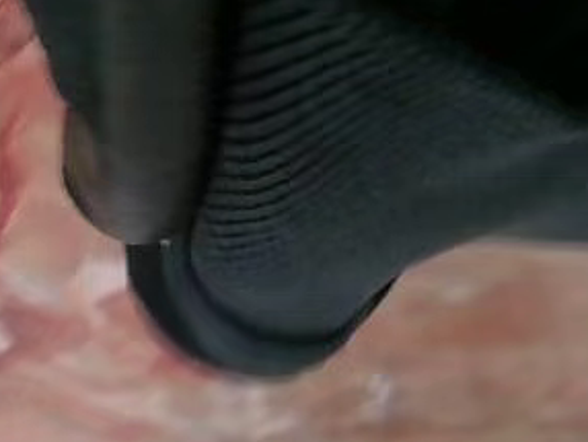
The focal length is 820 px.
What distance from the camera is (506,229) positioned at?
0.126 meters

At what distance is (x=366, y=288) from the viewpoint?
0.414ft

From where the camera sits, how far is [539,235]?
129 mm

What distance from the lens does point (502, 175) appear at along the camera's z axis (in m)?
0.107

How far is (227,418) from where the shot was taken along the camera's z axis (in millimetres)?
431

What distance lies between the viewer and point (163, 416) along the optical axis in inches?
16.89

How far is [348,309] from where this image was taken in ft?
0.422

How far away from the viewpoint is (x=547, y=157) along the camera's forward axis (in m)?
0.106
